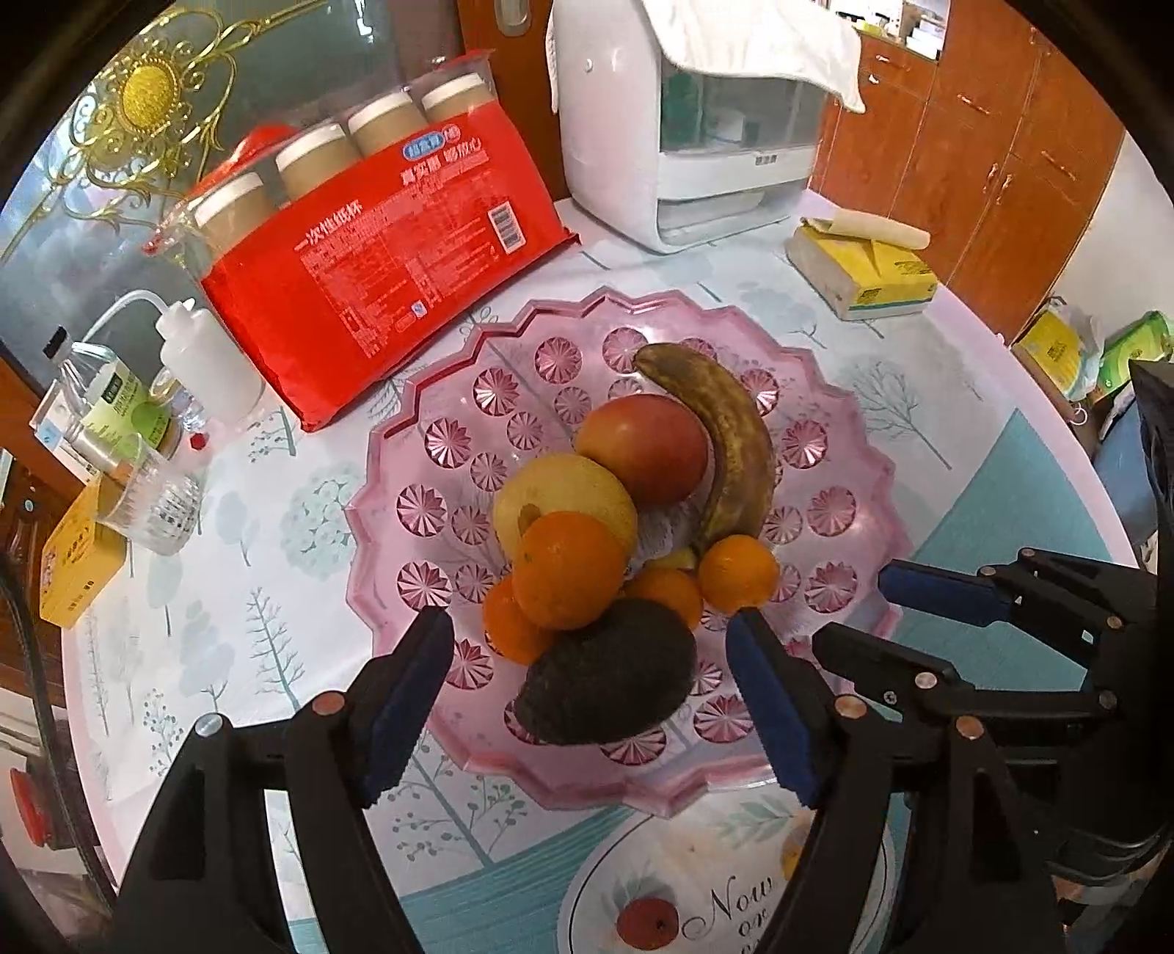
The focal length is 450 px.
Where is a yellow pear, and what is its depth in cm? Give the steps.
Position in the image: (565, 499)
Opposite edges: (493, 507), (633, 504)
Size in the image = sqrt((633 - 493)^2 + (507 - 504)^2) = 140 px
Physical size: about 6.8 cm
Depth = focal length * physical size / size in the image = 450 * 6.8 / 140 = 21.9 cm
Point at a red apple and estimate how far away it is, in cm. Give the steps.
Position in the image: (640, 448)
Opposite edges: (603, 404), (696, 489)
Size in the image = sqrt((696 - 603)^2 + (489 - 404)^2) = 126 px
Physical size: about 6.5 cm
Depth = focal length * physical size / size in the image = 450 * 6.5 / 126 = 23.2 cm
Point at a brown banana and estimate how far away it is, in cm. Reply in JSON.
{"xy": [734, 456], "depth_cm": 22.6}
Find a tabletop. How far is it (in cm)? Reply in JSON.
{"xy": [242, 588], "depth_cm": 25.4}
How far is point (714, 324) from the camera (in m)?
0.253
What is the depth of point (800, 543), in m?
0.223
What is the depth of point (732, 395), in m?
0.231
